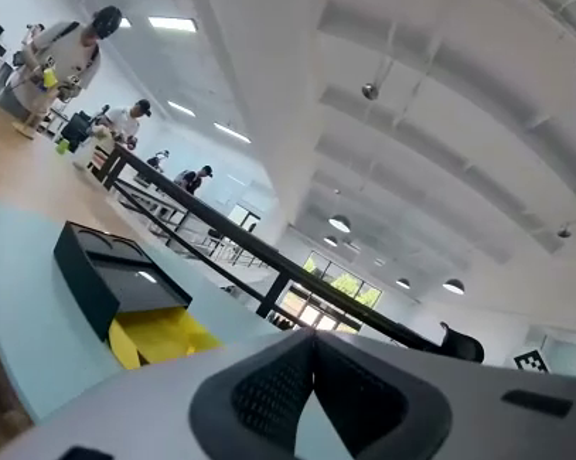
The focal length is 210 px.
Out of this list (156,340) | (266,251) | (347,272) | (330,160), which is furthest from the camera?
(347,272)

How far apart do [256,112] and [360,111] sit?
175.0 centimetres

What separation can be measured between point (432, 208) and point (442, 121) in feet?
6.688

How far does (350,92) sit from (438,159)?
177.5 cm

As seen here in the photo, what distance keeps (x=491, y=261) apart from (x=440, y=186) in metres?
2.496

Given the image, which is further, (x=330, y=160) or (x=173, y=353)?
(x=330, y=160)

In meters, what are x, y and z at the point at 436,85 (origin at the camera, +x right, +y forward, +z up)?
(1.809, 1.994, 1.830)

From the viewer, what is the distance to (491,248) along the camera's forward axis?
11.299 ft

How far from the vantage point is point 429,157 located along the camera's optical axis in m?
2.869

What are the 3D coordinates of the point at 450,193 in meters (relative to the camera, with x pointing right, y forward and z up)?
(2.981, 3.268, 0.691)

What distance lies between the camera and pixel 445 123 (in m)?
2.372

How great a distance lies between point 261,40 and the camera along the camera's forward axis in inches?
65.95

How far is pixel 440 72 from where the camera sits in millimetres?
1634

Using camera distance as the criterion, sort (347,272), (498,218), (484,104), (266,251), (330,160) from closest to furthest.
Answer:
(266,251)
(484,104)
(498,218)
(330,160)
(347,272)

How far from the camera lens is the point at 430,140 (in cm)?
281.3

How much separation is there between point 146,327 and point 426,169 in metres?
4.135

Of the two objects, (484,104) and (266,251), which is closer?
(266,251)

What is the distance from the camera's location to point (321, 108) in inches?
140.11

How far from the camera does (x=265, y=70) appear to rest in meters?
2.034

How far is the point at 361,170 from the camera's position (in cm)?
430.3

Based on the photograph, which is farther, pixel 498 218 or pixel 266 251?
pixel 498 218

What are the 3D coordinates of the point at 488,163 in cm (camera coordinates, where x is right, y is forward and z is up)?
(297.6, 233.0, 101.7)

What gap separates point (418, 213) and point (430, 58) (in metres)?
3.311
